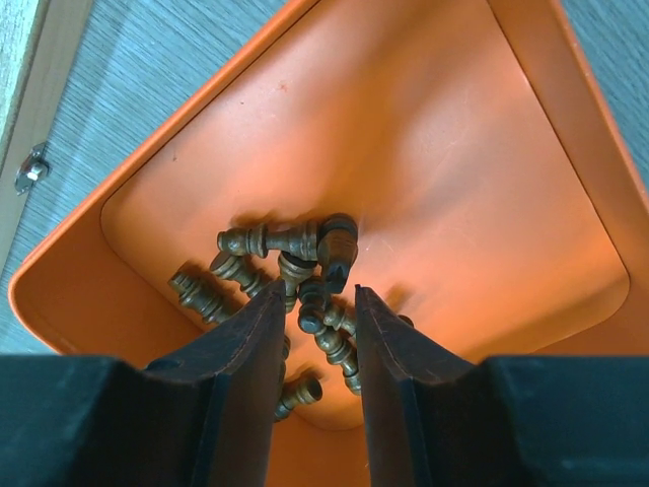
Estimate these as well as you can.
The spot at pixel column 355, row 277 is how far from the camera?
The depth is 0.183 m.
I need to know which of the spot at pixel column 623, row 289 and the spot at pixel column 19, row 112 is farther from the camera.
The spot at pixel column 623, row 289 lies farther out.
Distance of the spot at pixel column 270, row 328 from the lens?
About 0.104 m from the camera.
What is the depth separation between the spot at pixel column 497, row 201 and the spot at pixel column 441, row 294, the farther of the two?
Just about 0.024 m.
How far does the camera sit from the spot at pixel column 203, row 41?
Maybe 0.141 m.
